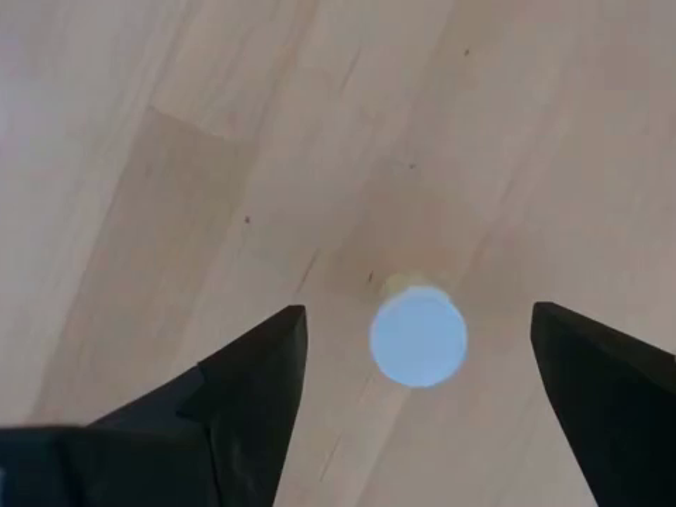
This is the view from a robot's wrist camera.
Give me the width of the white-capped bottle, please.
Roughly 27 mm
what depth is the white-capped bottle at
Roughly 123 mm
